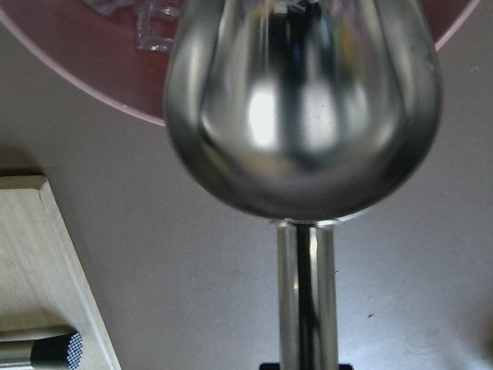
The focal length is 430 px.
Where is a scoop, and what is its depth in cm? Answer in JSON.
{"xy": [301, 107], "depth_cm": 11.8}
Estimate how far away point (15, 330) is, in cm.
38.9
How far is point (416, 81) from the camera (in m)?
0.126
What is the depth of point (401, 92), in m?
0.125
